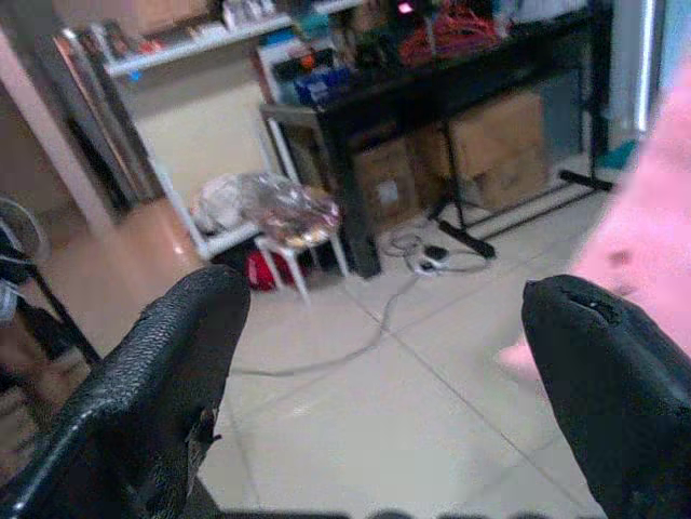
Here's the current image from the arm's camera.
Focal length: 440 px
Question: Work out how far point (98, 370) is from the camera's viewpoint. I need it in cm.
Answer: Maybe 6.4 cm.

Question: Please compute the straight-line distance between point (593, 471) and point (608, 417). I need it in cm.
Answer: ~1.4 cm

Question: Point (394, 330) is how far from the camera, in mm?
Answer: Close to 1432 mm.

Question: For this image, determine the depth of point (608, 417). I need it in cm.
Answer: About 7.1 cm from the camera.

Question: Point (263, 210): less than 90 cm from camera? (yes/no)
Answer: no

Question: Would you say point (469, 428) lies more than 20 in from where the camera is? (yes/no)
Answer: yes

